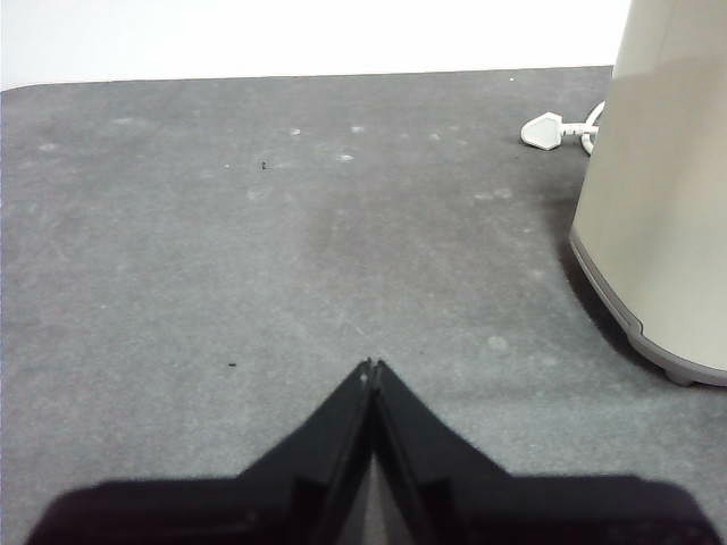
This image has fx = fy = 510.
- Say the depth of the white plug seen at (545, 130). In millimetres, please. Number only.
= 496
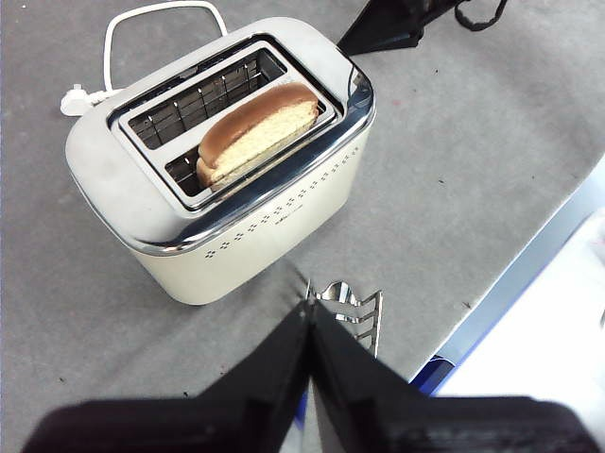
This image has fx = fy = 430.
- Say the depth of the rack seen at (352, 307). In millimetres, please. Number only.
= 484
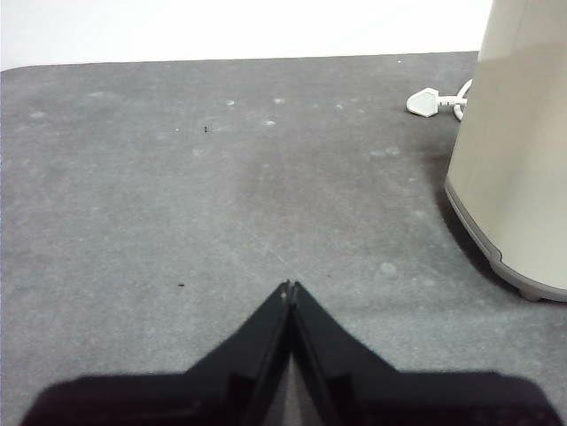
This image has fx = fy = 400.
- Say the depth of the white plug seen at (427, 102). In millimetres, please. Number only.
= 494
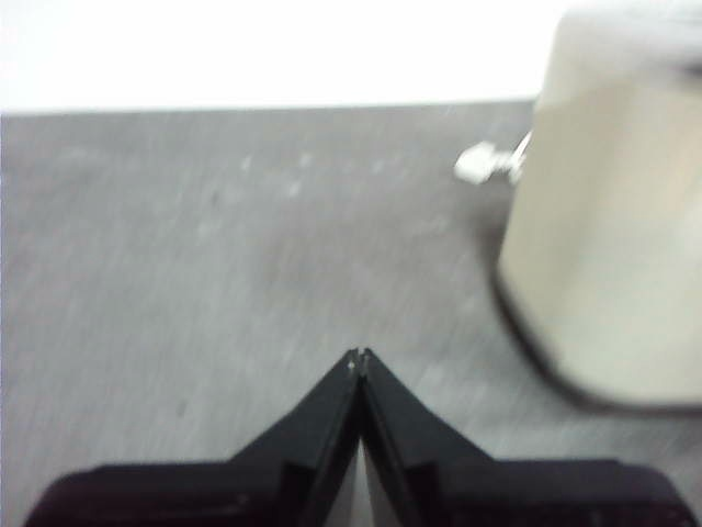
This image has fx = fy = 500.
- Say the depth of the table seen at (221, 243). In millimetres, please. Number only.
= 410
